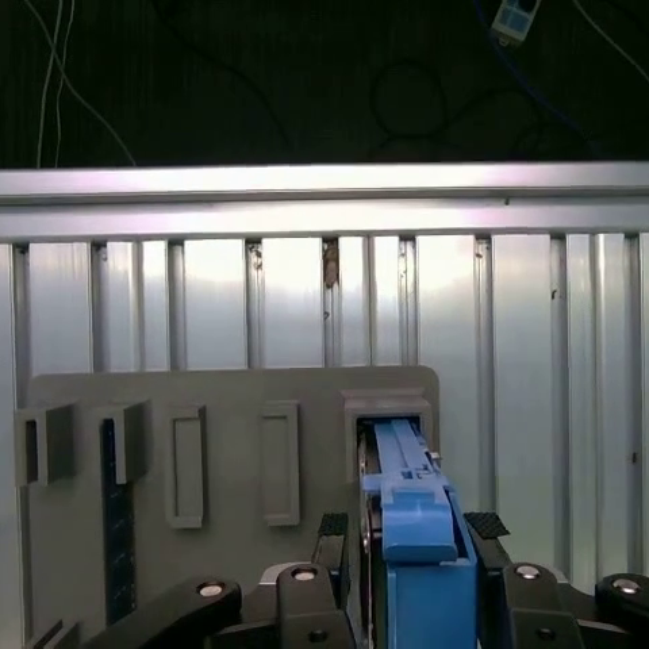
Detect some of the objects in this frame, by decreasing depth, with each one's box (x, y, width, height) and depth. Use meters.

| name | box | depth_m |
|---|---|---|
| gray plastic holder board | [14, 366, 424, 275] | 0.268 |
| dark blue strip | [100, 420, 37, 205] | 0.252 |

